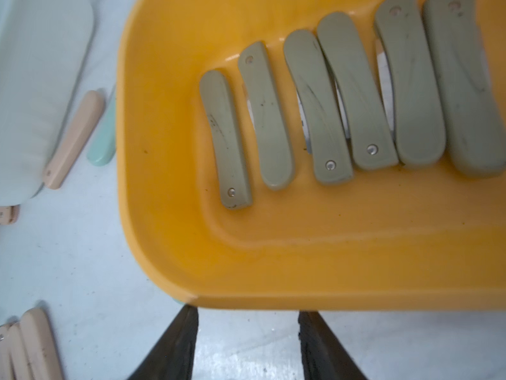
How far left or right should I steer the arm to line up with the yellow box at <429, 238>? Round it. That's 10cm to the right.
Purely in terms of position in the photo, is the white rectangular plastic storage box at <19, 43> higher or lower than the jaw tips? In the photo, the white rectangular plastic storage box at <19, 43> appears higher than the jaw tips.
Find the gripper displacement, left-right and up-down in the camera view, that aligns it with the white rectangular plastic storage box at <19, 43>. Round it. 19cm to the left and 11cm up, then it's aligned.
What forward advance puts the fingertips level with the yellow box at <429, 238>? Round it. 3cm from the fingertips.
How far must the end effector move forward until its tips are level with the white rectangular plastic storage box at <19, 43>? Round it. Looks like 14cm.
